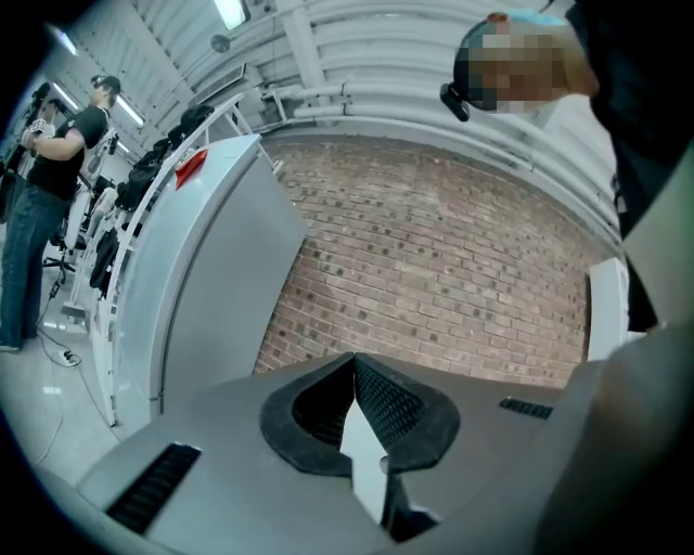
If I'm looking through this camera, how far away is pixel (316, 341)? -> about 76.2 cm
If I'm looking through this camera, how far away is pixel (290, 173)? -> about 111.2 cm
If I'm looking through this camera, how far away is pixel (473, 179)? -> about 89.1 cm
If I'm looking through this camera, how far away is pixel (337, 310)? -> about 79.0 cm
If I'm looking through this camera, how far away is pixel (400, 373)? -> about 7.8 cm
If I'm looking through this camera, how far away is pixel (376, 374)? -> about 8.1 cm
